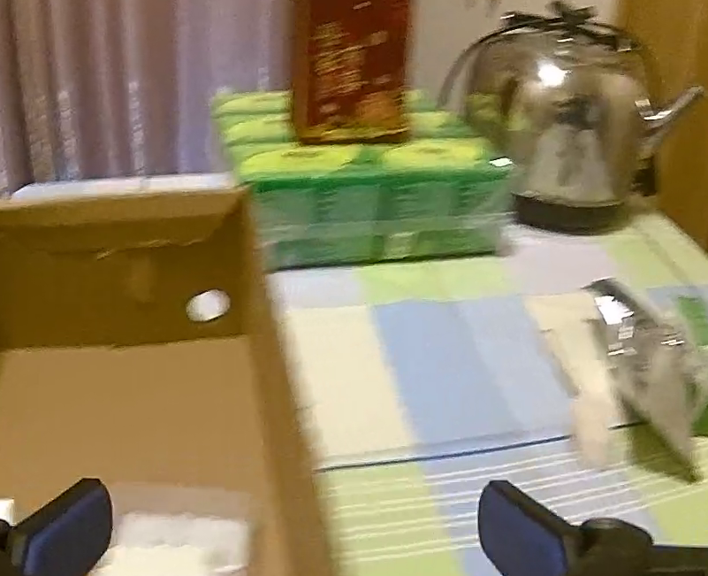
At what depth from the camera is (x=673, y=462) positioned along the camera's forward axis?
442 mm

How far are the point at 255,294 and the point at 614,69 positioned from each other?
1.713 ft

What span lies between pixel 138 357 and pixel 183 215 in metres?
0.12

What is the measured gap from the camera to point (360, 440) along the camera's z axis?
1.449ft

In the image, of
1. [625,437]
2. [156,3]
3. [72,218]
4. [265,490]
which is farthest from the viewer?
[156,3]

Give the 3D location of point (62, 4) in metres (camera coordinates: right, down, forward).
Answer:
(-0.645, -0.655, 1.293)

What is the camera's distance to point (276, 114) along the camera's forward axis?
0.69 meters

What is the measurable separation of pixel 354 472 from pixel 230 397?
0.11m

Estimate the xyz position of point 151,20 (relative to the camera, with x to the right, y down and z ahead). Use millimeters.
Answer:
(-466, -640, 1420)

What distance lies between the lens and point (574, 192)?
72.2cm

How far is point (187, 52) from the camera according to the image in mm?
1517

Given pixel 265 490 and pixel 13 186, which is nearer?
pixel 265 490

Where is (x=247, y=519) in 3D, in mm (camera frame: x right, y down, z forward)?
(-62, 137, 371)

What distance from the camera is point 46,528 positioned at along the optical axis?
3.98 inches

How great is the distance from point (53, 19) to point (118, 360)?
1.17 meters

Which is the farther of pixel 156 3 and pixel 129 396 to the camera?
pixel 156 3

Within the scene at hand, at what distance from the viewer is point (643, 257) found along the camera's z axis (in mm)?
704

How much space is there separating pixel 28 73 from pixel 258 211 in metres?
1.11

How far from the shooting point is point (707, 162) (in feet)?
3.15

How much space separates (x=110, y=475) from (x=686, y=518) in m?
0.39

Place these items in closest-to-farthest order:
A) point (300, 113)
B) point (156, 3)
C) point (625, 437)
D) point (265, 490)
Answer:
point (265, 490) → point (625, 437) → point (300, 113) → point (156, 3)

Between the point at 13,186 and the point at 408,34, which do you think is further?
the point at 13,186

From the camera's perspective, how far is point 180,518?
1.201 ft
